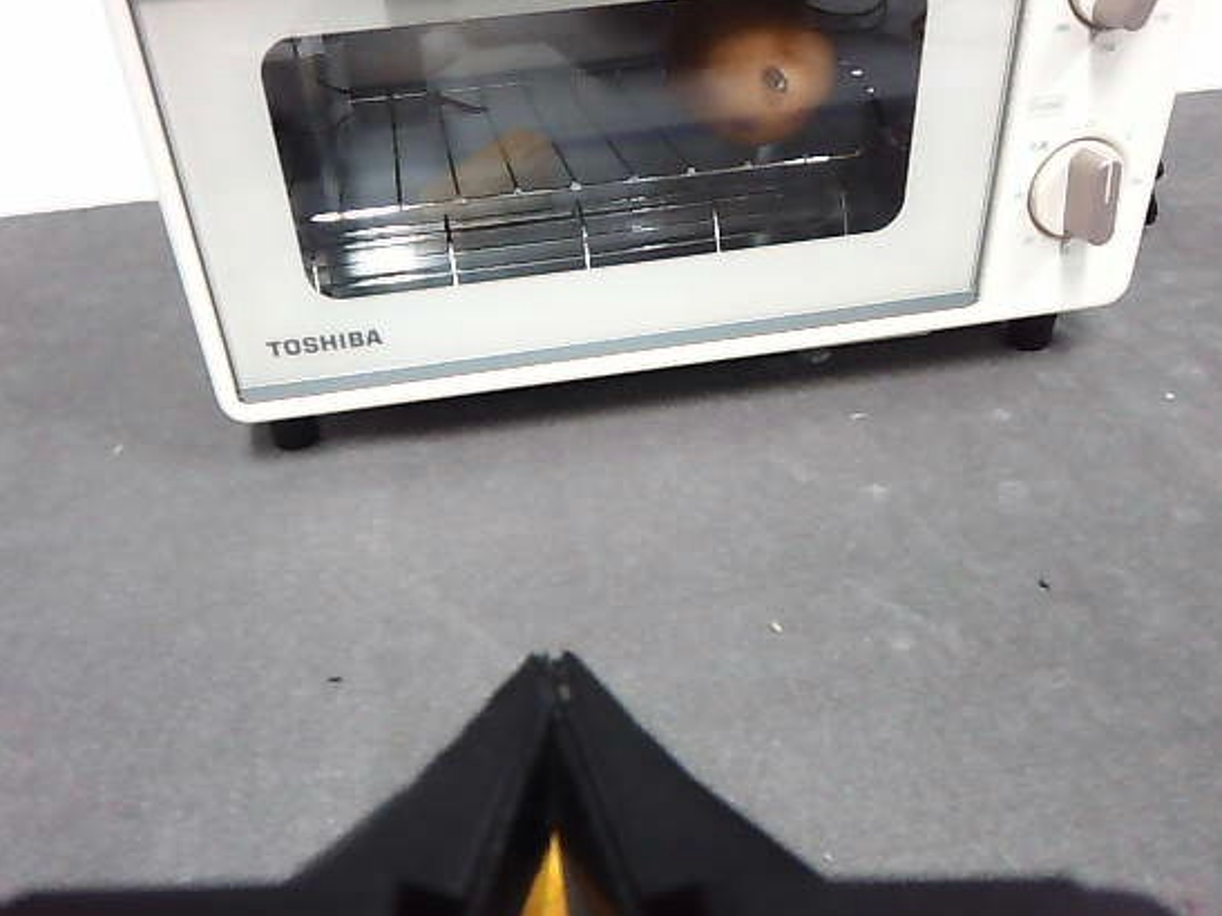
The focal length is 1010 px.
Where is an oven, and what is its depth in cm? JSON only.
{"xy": [599, 336], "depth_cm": 39.5}
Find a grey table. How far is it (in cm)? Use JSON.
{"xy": [88, 573], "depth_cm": 36.4}
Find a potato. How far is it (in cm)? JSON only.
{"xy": [762, 74], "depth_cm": 34.8}
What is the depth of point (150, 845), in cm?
26.3
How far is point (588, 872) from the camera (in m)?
0.096
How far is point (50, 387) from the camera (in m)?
0.493
